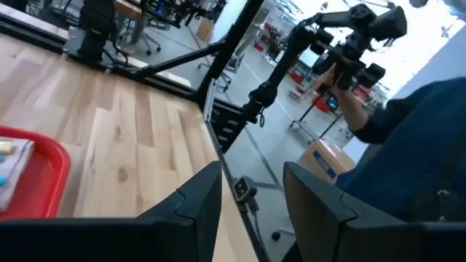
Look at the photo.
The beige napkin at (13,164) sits 0.393 m from the gripper's fingertips.
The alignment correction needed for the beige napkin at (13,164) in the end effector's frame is 0.324 m to the left and 0.100 m down.
